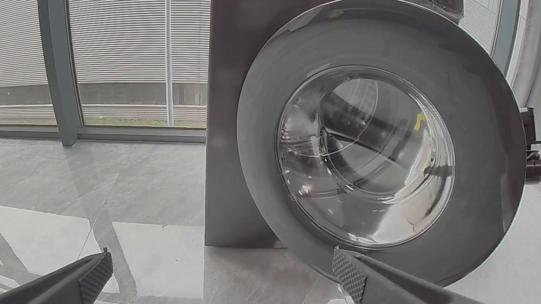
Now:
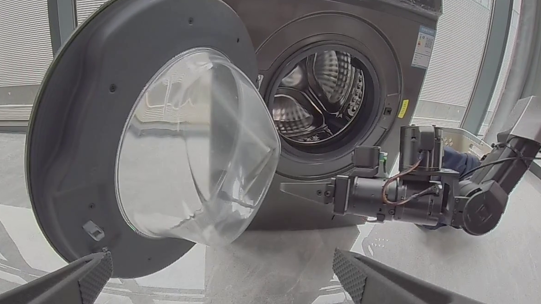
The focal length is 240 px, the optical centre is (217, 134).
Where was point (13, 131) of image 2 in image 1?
[5, 136]
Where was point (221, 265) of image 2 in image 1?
[221, 287]
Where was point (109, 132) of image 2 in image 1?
moved
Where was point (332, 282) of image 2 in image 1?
out of view
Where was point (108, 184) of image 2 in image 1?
moved
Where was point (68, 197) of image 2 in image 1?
moved
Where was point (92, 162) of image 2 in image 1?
moved
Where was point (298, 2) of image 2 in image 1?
[309, 0]
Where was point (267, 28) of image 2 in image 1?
[273, 29]
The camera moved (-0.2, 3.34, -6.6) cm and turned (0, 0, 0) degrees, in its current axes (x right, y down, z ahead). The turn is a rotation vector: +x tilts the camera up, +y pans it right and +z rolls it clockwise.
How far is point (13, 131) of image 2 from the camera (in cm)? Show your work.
Match in image 1: (5, 136)
Lens distortion: too large to triangulate
Estimated depth ≈ 131.6 cm
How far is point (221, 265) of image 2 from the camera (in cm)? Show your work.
Match in image 1: (221, 287)
Lens distortion: too large to triangulate
Estimated depth ≈ 65.7 cm
